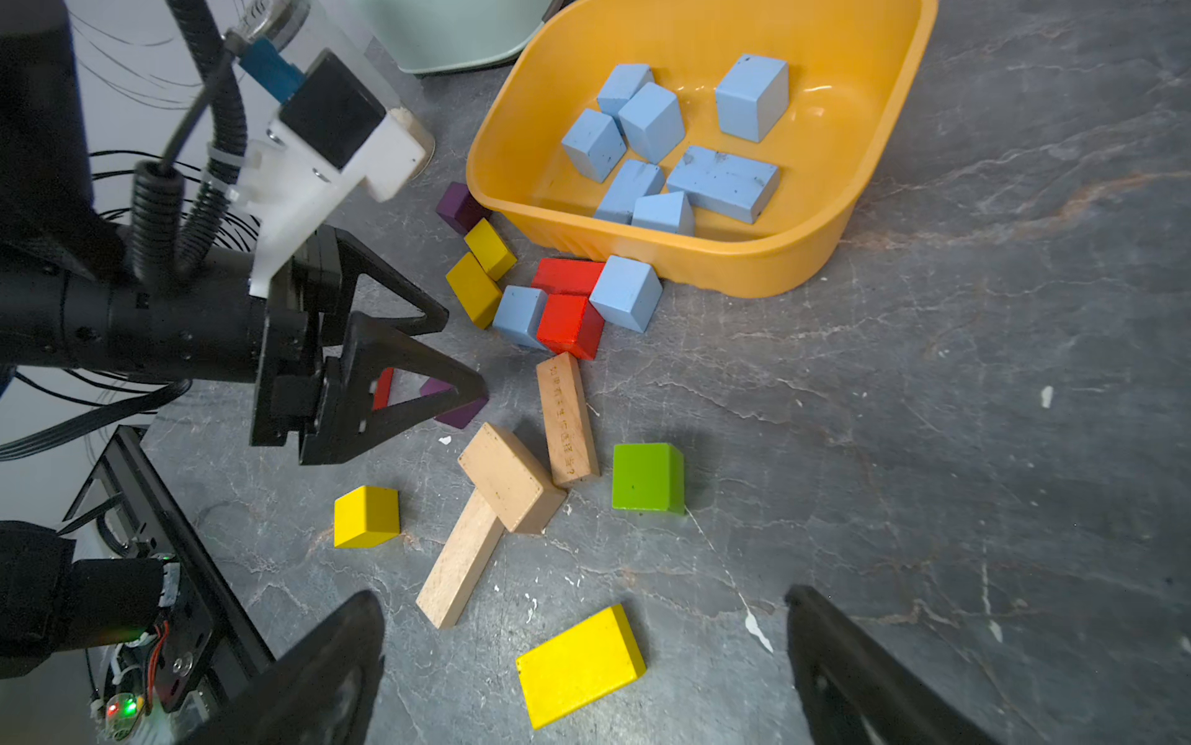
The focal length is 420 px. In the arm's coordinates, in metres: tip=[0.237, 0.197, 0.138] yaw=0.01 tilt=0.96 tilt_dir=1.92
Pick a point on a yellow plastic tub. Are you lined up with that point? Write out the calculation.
Yellow plastic tub: pixel (741, 273)
Spot straight below the gripper: (698, 588)
Offset right in the picture ≈ 0.043 m
Offset up in the picture ≈ 0.131 m
Picture right, in the arm's axes = (cos(yaw), sin(yaw)) = (cos(0.01), sin(0.01)) = (1.000, 0.010)
Picture up, in the arm's axes = (-sin(yaw), cos(yaw)) = (-0.010, 1.000)
Move = offset right × picture right + offset up × picture up = 0.043 × (1.000, 0.010) + 0.131 × (-0.010, 1.000) = (0.042, 0.131) m
Target = tip + move = (0.237, 0.197) + (0.042, 0.131) = (0.279, 0.328) m
Length of the move = √(0.042² + 0.131²) = 0.138 m
Lined up (within 0.02 m)? 0.138 ≥ 0.02, so no
